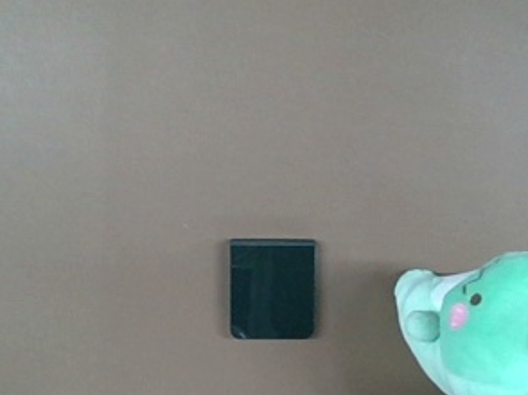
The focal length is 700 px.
- Which way should the gripper drift, left or right, to bump into the green plush dinosaur at x=510, y=345?
[1] right [2] left
- 1
- After the wrist spins the camera half a turn around its viewing axis, where would the green plush dinosaur at x=510, y=345 be relative to the black phone at x=273, y=286: right or left?
[1] right [2] left
- 2
